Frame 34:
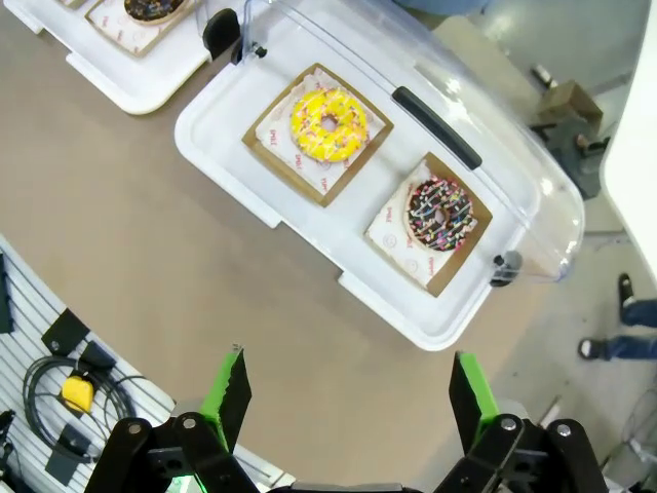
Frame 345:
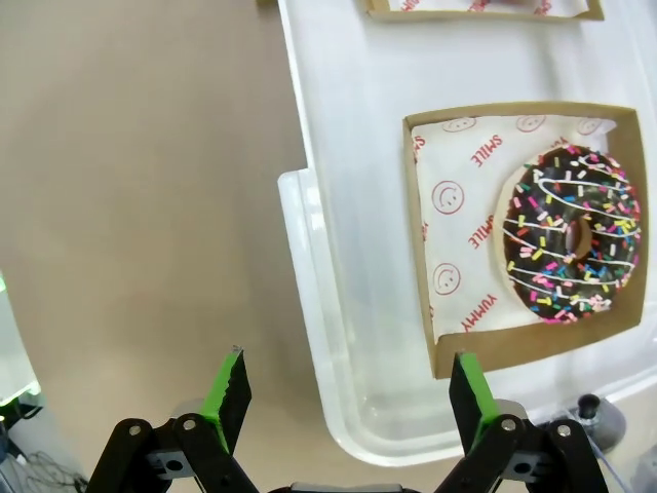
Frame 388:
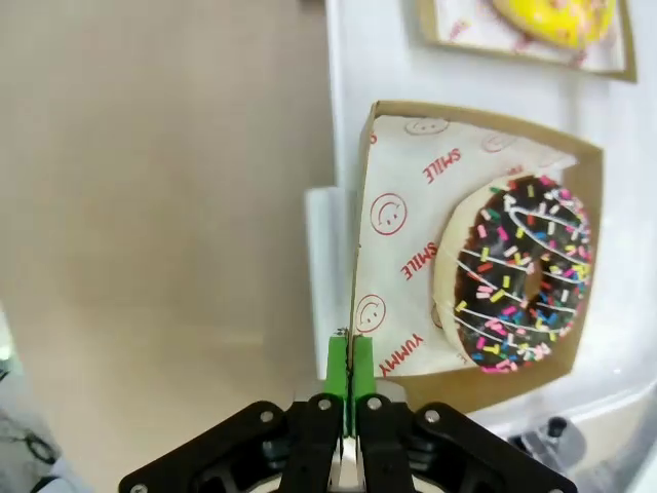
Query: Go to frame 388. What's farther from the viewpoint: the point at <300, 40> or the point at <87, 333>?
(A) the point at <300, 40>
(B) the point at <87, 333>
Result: (B) the point at <87, 333>
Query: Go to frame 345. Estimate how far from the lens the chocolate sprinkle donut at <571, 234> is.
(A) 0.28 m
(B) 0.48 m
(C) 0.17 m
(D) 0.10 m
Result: (C) 0.17 m
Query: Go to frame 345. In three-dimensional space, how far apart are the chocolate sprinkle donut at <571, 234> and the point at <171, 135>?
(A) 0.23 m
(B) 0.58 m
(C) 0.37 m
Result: (A) 0.23 m
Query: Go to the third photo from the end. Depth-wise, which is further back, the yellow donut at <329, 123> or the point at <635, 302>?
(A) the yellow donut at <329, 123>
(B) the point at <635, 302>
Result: (B) the point at <635, 302>
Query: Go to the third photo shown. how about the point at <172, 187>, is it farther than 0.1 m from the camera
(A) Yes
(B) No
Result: (A) Yes
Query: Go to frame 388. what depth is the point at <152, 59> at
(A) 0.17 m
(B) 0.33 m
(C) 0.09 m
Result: (A) 0.17 m
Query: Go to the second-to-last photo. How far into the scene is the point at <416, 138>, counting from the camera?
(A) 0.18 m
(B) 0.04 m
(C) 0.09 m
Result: (A) 0.18 m
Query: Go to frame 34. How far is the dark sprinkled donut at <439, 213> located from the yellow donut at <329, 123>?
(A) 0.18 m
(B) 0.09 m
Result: (A) 0.18 m
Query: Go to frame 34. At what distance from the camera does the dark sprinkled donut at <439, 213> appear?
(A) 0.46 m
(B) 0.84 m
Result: (A) 0.46 m
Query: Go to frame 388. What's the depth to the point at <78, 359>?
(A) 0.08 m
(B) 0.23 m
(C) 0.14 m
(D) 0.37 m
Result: (B) 0.23 m
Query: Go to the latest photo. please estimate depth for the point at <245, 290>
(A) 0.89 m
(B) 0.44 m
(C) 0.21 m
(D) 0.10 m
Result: (C) 0.21 m
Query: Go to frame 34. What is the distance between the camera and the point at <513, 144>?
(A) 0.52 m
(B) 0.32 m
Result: (B) 0.32 m
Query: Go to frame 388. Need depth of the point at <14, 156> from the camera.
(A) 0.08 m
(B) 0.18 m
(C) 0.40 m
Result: (B) 0.18 m
